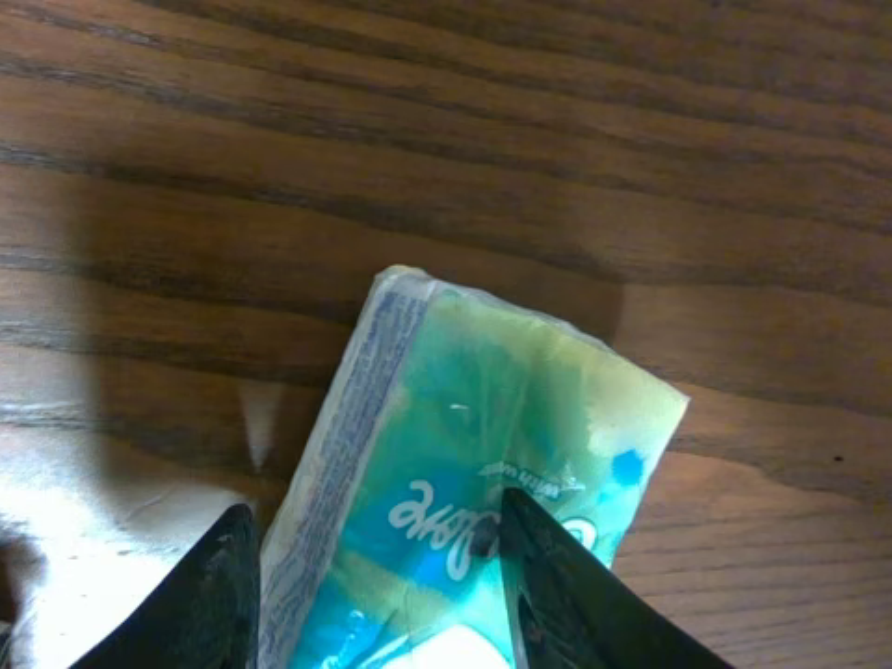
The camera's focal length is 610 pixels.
To bring the tool in line with the mint packet @ (485, 400), nudge it right.
For the arm to point straight at the mint packet @ (485, 400), its up/down shift in the gripper's own frame is 0.028 metres up.
